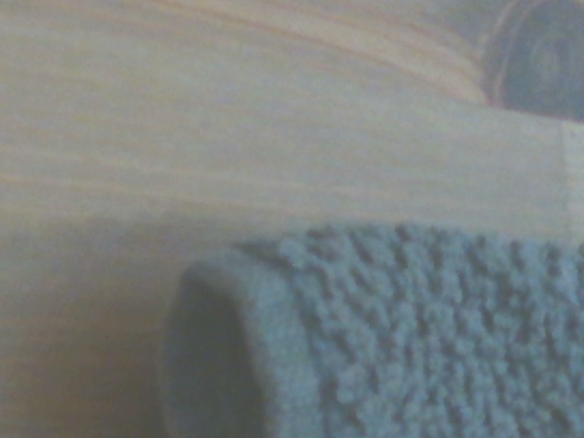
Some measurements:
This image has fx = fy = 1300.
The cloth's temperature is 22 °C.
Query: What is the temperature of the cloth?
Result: 22 °C
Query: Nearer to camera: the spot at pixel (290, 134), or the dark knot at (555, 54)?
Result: Should be the spot at pixel (290, 134).
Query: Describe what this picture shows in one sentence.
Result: A blurry close-up of a bumpy blue-grey cloth with a folded edge lying on a pale wood-grain surface that has a dark knot in the top right corner.
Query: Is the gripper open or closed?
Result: Can't tell; no gripper is visible
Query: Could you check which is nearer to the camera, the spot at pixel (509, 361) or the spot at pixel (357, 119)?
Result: The spot at pixel (509, 361) is the nearer one.
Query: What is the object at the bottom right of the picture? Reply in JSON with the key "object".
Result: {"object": "nubby blue-grey cloth"}
